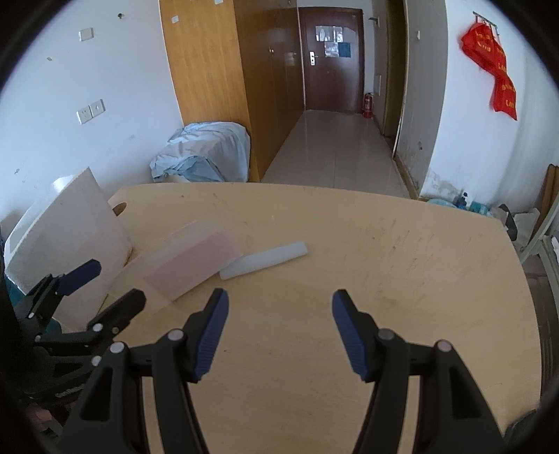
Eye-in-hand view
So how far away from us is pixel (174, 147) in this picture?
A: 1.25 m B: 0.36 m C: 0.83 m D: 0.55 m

A

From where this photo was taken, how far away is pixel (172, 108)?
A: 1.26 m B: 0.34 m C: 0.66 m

A

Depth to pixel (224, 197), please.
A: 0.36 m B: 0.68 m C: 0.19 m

A

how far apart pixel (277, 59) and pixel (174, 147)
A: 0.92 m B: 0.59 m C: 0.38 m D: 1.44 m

D

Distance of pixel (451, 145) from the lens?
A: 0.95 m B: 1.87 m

A

